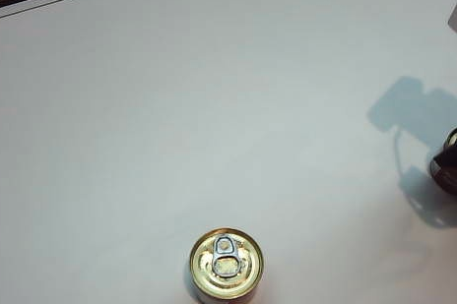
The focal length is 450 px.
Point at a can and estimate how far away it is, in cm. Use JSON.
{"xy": [225, 258], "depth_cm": 28.8}
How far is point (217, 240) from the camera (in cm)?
29.3
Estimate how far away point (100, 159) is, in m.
0.400
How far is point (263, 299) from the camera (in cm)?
34.9
